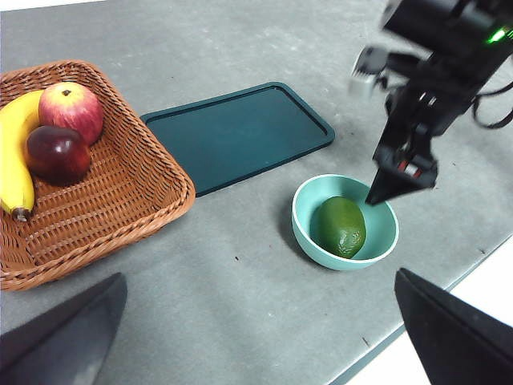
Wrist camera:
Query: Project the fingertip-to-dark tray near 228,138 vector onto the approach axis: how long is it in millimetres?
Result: 418 mm
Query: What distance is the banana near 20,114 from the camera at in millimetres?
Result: 424 mm
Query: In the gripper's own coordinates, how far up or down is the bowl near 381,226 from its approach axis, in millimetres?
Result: Down: 115 mm
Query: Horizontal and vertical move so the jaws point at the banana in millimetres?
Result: Left: 282 mm, then up: 8 mm
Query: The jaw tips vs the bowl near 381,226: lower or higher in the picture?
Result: Lower
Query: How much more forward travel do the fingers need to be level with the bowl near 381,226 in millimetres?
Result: 280 mm
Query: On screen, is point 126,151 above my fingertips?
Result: Yes
